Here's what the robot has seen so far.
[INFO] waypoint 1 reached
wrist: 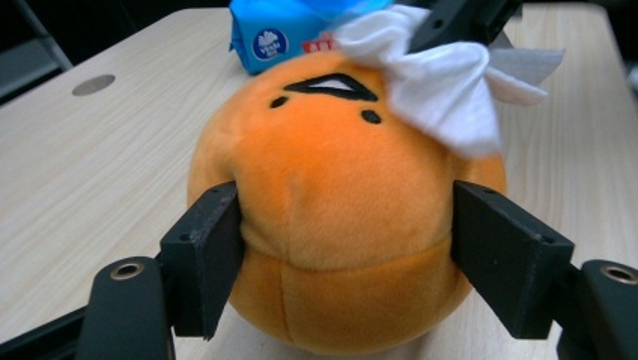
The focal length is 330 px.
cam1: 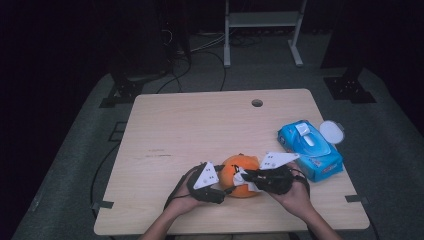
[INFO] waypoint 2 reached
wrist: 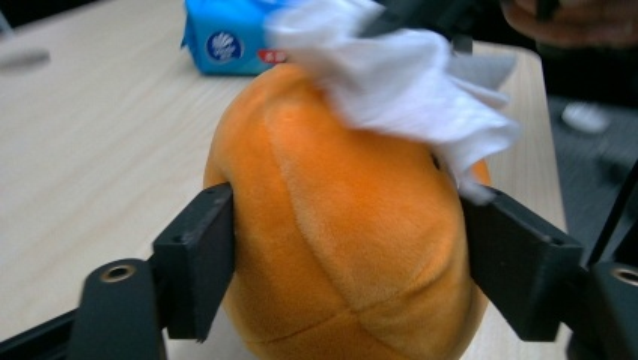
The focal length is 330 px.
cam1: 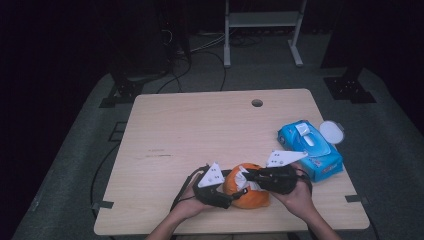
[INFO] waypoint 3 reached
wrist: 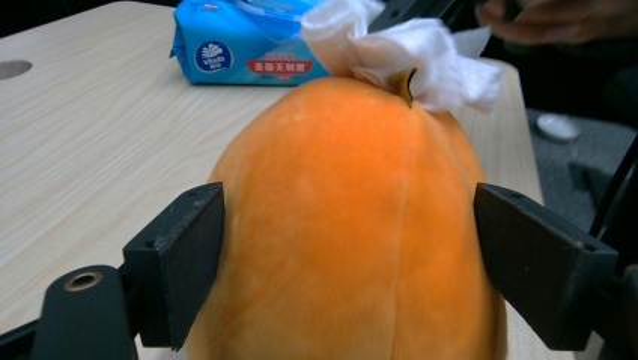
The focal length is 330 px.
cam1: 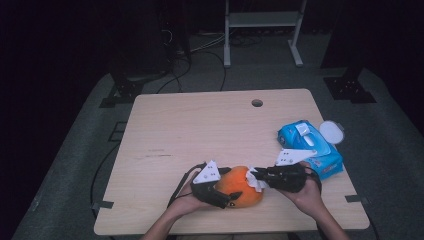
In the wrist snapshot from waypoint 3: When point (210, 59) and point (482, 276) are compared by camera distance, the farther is point (210, 59).
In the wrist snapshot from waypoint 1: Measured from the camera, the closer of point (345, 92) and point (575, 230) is point (345, 92).
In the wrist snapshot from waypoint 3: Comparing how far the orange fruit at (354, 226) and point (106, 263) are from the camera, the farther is point (106, 263).
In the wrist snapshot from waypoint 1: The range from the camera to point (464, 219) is 8.3cm.
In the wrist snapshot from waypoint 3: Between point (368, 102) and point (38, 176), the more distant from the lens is point (38, 176).
